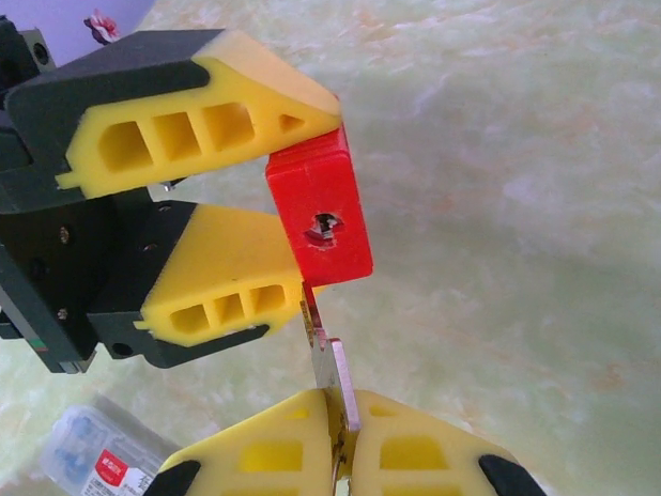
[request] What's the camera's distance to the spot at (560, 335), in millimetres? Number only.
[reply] 200
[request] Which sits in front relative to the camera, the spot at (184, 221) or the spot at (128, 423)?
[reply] spot at (184, 221)
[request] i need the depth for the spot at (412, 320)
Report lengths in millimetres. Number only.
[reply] 229
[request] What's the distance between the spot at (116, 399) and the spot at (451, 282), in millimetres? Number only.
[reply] 232
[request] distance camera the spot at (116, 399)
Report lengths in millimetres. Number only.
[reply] 278
